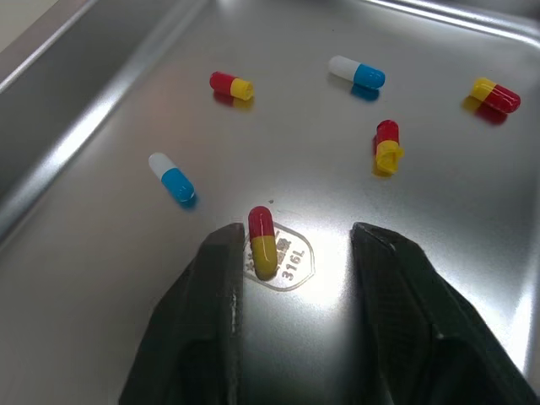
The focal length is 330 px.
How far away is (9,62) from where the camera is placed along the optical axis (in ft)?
0.382

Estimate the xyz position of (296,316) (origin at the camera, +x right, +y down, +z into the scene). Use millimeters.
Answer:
(6, 33, 94)

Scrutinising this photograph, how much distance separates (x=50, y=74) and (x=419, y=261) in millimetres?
142

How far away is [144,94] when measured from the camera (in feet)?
0.447

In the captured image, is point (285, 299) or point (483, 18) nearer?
point (285, 299)

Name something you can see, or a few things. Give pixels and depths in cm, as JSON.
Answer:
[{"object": "red-yellow capsule", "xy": [262, 242], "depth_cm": 10.0}]

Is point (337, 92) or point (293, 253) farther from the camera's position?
point (337, 92)

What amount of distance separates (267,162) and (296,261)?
0.038 metres

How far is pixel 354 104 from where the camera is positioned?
0.130 meters

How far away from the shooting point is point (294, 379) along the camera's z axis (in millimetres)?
87

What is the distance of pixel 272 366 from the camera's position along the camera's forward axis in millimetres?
88

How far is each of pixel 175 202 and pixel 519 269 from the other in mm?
109

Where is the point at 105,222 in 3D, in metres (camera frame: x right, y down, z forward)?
(-0.056, 0.007, 0.110)

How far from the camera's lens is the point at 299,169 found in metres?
0.117

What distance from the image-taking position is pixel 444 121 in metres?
0.124

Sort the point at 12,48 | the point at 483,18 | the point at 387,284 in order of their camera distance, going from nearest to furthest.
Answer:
the point at 387,284, the point at 12,48, the point at 483,18

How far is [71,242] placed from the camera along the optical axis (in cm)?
10.7

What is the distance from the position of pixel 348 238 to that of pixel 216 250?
0.149 feet
